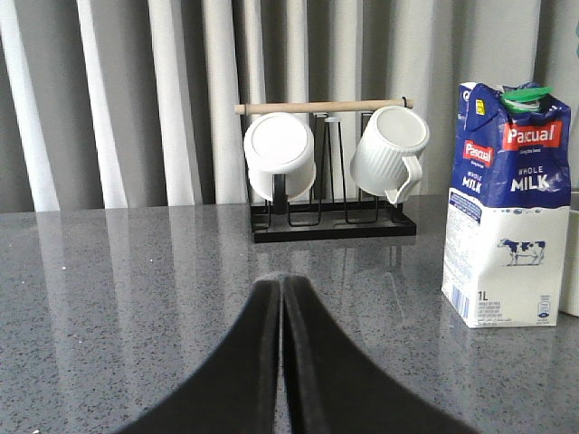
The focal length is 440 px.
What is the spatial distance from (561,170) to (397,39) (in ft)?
1.555

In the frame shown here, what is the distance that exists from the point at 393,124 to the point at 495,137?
21.5 centimetres

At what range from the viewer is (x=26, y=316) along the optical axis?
420 millimetres

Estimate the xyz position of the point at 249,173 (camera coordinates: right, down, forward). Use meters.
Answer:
(-0.053, -0.031, 0.569)

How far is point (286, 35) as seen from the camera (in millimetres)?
710

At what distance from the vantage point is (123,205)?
29.66 inches

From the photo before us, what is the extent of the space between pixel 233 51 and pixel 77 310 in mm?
449

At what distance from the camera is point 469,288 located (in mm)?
373

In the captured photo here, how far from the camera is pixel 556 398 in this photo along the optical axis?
295mm

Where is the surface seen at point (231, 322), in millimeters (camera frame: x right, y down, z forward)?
(-53, 112, 396)

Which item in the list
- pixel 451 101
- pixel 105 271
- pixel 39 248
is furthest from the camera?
pixel 451 101

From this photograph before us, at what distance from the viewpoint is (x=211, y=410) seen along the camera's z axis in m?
0.062

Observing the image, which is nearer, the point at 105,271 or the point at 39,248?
the point at 105,271

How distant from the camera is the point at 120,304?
435 mm

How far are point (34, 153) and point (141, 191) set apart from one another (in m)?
0.173

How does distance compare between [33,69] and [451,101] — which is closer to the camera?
[33,69]

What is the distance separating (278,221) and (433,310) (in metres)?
0.276

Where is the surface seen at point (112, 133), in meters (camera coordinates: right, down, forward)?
(-0.284, -0.102, 0.713)

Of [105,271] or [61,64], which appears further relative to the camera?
[61,64]

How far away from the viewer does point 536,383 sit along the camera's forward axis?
1.016 ft

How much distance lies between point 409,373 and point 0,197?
0.739 metres

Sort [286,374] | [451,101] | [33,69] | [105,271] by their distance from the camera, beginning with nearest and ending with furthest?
1. [286,374]
2. [105,271]
3. [33,69]
4. [451,101]

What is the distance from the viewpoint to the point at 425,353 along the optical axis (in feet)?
1.137
